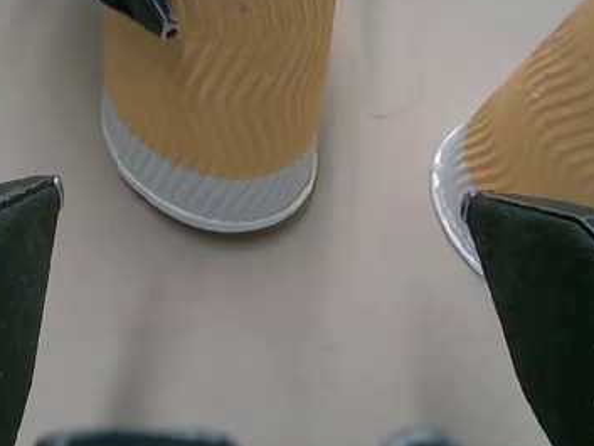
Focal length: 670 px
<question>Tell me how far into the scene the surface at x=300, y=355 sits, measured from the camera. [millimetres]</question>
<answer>Approx. 185 millimetres</answer>
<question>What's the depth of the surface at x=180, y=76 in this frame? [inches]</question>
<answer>Approx. 5.9 inches</answer>
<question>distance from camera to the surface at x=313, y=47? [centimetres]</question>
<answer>Approx. 15.7 centimetres</answer>
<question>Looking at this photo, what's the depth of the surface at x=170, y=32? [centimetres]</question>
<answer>Approx. 13.2 centimetres</answer>
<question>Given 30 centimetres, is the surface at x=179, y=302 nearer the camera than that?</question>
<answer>Yep</answer>
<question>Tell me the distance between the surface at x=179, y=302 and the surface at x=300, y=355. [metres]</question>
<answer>Approx. 0.036 metres</answer>
